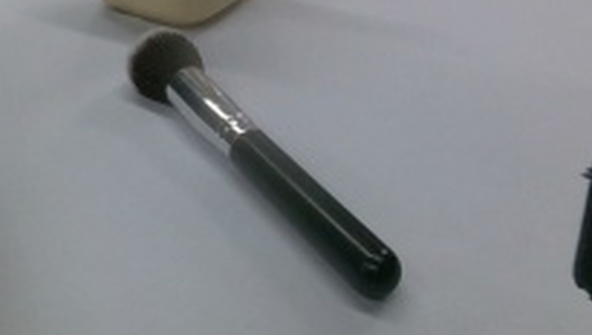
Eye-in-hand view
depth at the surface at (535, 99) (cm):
30
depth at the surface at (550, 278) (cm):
21
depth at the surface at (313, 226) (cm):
21
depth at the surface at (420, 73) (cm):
31
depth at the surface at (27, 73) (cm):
30
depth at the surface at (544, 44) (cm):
34
